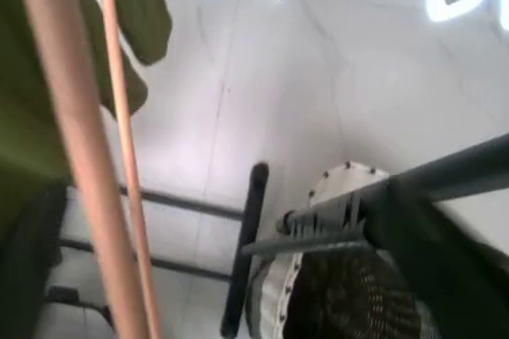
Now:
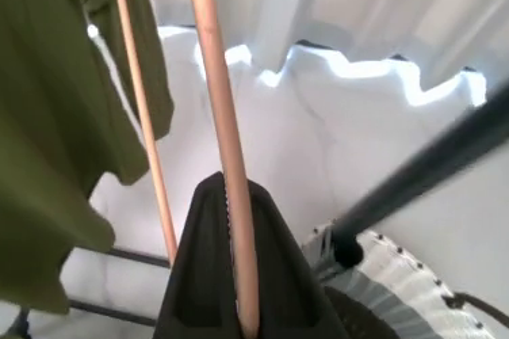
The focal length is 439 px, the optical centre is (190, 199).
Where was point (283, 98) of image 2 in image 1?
[289, 13]
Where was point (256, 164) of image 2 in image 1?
[257, 90]
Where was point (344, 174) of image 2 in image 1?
[353, 100]
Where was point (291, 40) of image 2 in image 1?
out of view
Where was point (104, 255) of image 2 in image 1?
hidden
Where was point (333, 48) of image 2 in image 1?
out of view
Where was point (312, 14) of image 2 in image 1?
out of view
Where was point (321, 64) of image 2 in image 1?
out of view
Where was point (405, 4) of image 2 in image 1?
out of view
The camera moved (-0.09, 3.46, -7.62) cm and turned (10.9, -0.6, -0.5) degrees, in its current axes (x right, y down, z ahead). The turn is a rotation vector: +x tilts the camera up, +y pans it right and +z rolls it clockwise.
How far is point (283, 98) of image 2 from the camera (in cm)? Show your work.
In image 1: (289, 13)
Lens distortion: small
With the camera's turn undone = (289, 13) rotated by (-10.9, 0.6, 0.5) degrees = (289, 106)
Parallax in y = 106 − 98 = 8 px, too small to triangulate
Depth by eye ≈ 121.2 cm
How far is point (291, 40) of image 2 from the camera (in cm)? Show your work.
In image 1: out of view, so can't triangulate
Depth by eye ≈ 108.7 cm
